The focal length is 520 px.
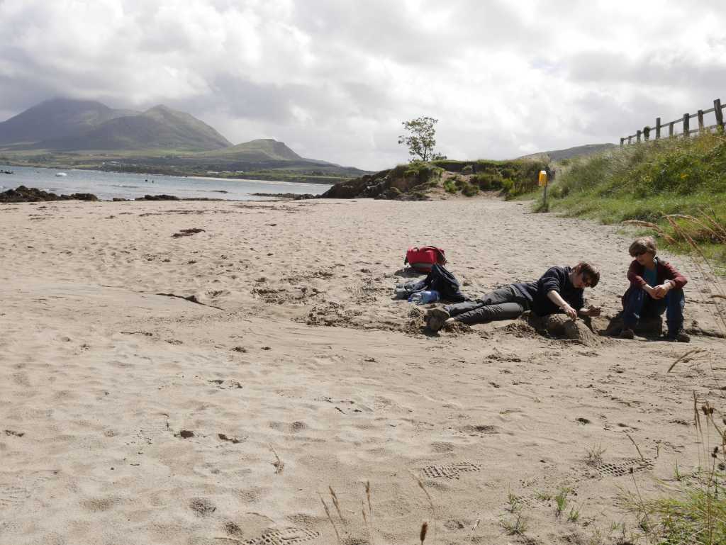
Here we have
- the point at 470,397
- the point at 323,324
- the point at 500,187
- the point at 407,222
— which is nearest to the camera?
the point at 470,397

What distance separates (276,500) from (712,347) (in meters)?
4.95

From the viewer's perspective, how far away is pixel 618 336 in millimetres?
6031

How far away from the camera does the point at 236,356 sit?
518cm

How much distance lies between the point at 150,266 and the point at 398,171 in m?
28.9

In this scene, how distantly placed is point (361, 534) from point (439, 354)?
298 cm

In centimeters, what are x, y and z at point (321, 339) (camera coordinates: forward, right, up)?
(581, -47, -76)

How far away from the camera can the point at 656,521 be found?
2.49 m

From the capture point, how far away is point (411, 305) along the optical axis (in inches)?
271

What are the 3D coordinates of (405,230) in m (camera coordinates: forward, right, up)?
(13.95, 1.14, 1.13)

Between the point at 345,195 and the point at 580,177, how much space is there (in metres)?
19.0

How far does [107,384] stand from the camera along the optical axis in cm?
427

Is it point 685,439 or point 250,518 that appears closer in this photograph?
point 250,518

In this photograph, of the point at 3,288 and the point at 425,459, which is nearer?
the point at 425,459

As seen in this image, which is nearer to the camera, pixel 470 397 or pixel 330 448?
pixel 330 448

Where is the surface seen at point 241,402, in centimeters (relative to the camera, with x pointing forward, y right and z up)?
(402, -95, -102)

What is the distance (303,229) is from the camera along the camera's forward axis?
13.4 meters

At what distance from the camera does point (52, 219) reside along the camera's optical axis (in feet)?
47.7

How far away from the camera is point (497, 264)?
30.6 feet

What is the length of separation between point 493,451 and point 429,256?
5.21 meters

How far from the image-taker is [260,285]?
787cm

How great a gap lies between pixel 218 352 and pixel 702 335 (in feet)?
18.0

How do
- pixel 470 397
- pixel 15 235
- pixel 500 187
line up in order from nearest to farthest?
pixel 470 397 → pixel 15 235 → pixel 500 187
